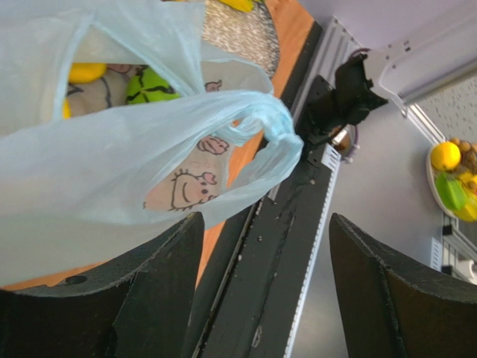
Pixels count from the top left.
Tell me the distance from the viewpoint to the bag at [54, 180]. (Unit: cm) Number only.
16.8
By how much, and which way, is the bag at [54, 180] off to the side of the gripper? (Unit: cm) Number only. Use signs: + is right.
-11.1
